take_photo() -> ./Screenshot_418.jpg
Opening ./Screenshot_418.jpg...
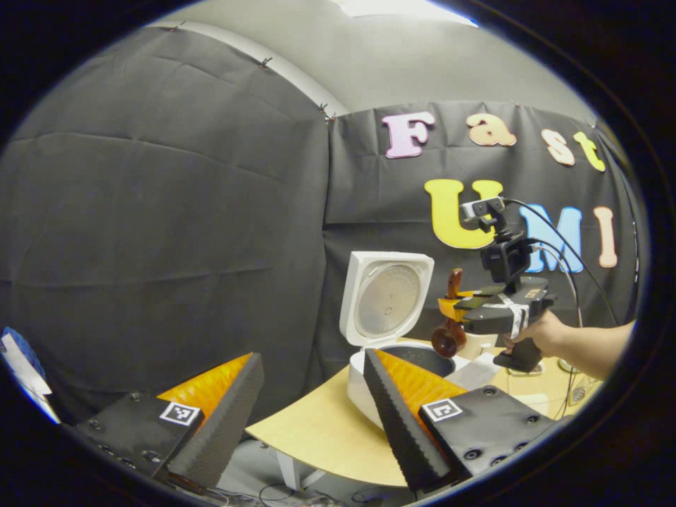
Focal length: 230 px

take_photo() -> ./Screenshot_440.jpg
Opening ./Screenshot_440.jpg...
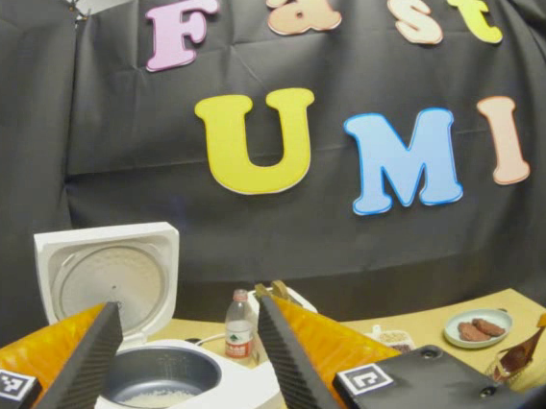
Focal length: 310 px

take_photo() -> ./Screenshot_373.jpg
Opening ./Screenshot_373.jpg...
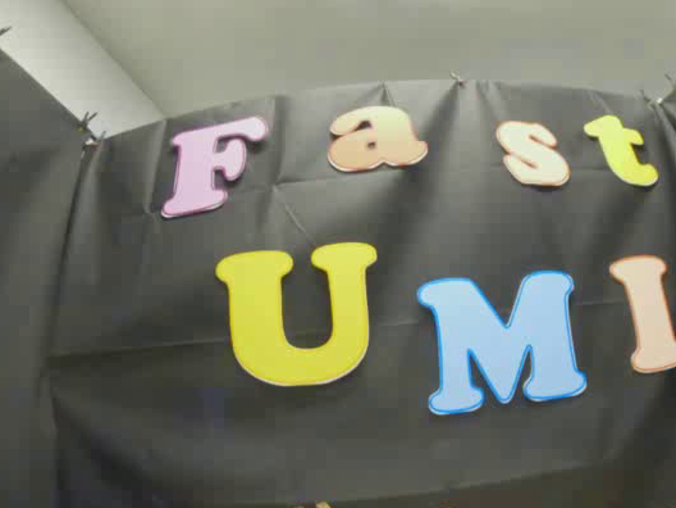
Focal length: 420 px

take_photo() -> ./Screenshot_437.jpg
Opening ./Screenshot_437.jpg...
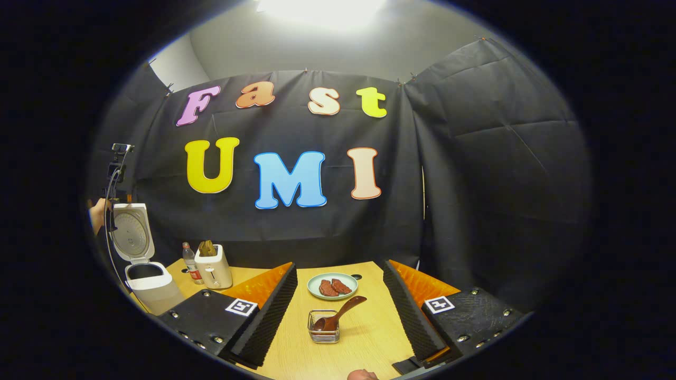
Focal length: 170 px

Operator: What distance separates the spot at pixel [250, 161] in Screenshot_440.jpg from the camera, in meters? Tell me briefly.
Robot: About 0.902 metres from the camera.
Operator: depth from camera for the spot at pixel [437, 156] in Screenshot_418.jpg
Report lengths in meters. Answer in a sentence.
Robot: The camera is 0.941 metres from the spot at pixel [437, 156] in Screenshot_418.jpg.
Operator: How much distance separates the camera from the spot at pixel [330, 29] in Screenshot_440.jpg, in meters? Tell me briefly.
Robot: 0.868 metres, roughly.
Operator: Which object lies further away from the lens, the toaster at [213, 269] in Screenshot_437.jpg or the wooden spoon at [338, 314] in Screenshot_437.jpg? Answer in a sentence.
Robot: That's the toaster.
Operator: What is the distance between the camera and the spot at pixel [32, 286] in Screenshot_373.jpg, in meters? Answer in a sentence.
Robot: I'd say 0.901 metres.
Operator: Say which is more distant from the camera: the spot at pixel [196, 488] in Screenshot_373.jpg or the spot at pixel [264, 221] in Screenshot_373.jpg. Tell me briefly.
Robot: Probably the spot at pixel [264, 221] in Screenshot_373.jpg.
